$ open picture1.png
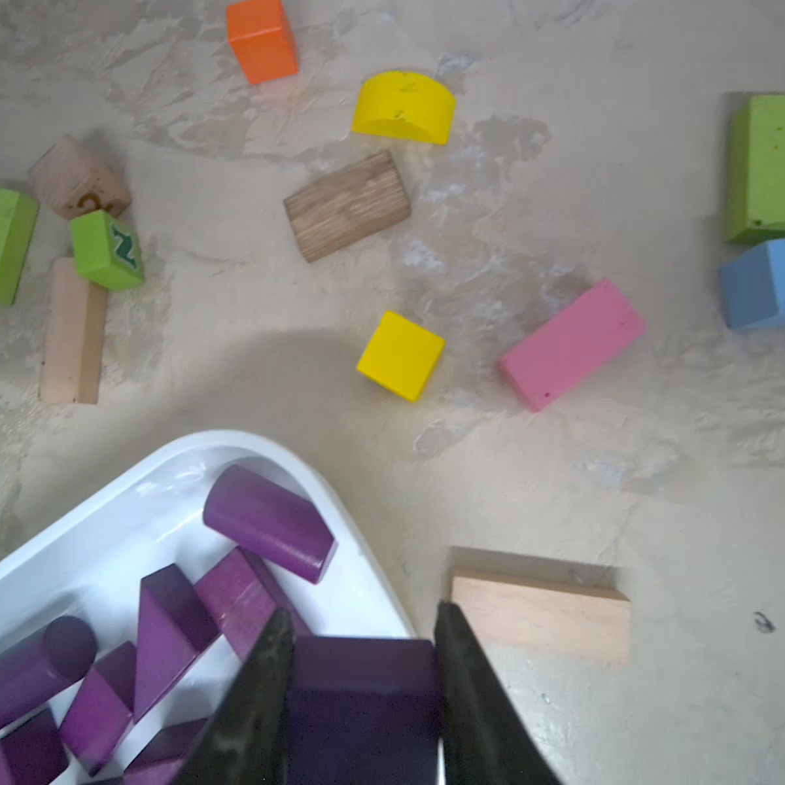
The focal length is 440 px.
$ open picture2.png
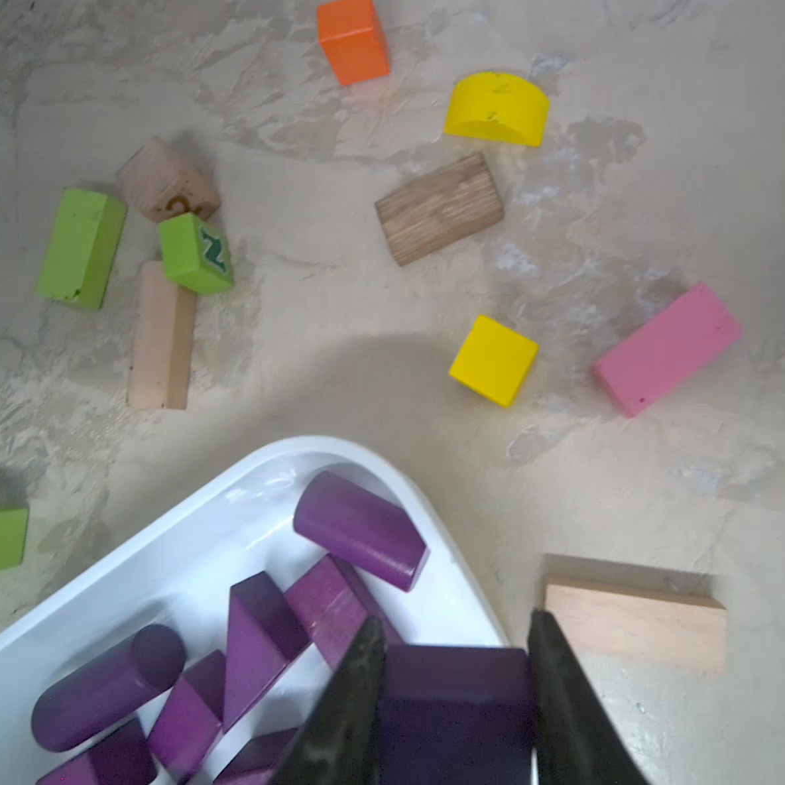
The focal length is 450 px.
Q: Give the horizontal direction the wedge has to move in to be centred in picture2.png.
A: right
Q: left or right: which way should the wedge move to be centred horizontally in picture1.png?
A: right
